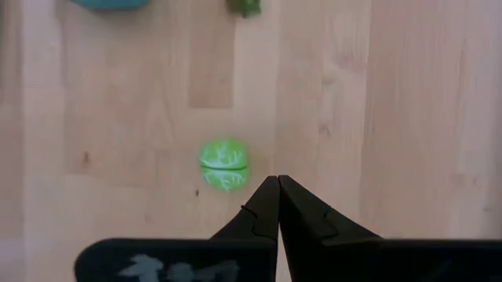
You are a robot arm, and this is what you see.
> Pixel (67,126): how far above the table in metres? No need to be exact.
0.00m.
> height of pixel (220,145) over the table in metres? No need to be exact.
0.03m.
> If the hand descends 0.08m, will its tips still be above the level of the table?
Yep.
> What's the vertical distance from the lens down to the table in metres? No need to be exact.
0.28m.
